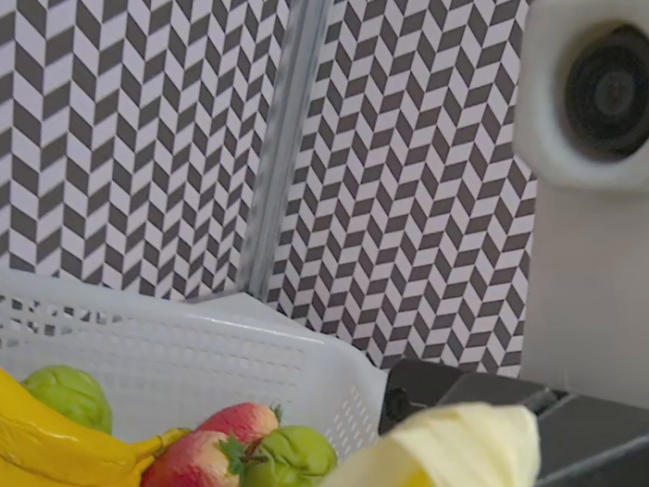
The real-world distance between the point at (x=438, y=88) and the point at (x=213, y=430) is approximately 47 centimeters.
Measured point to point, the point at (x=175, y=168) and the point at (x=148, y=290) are 13 centimeters apart.
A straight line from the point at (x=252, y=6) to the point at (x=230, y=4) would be 4 centimeters long.
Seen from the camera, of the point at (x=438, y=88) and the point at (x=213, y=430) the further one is the point at (x=438, y=88).
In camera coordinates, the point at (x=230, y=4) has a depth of 72 centimeters.
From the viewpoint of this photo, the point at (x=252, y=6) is 75 centimeters away.
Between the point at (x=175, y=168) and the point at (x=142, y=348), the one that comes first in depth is the point at (x=142, y=348).
